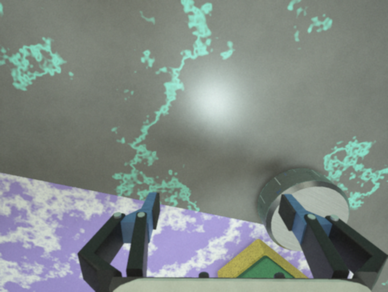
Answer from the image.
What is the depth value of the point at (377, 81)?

20.5 cm.

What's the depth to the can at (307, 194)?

20.3 cm.

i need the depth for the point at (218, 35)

18.7 cm.

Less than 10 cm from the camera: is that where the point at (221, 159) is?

No.

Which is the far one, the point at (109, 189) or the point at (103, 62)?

The point at (109, 189).

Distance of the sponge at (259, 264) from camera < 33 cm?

Yes.

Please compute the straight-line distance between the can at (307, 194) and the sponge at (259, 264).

9.6 cm.

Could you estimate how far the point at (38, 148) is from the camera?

21.7 cm.

